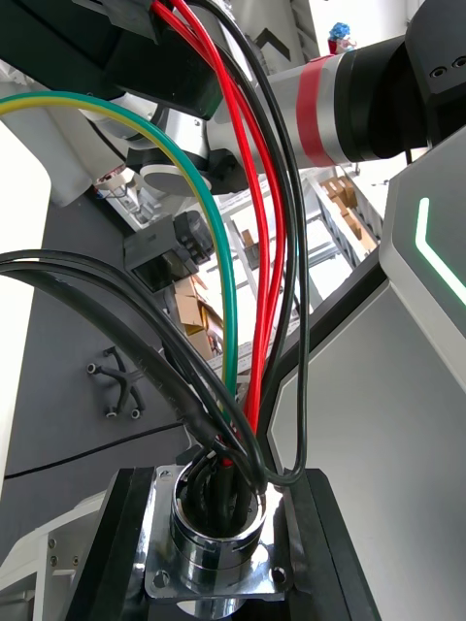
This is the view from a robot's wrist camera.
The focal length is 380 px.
the round socket at <219, 543> camera distance (cm): 8.0
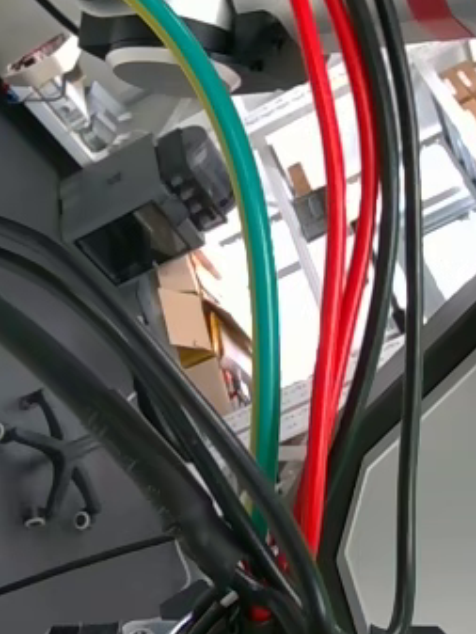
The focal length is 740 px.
the spot at <458, 237> camera distance (cm): 352.5
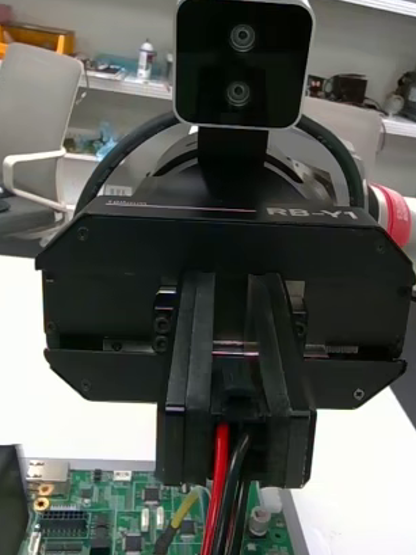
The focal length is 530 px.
the spot at <12, 521> camera distance (cm): 11.4
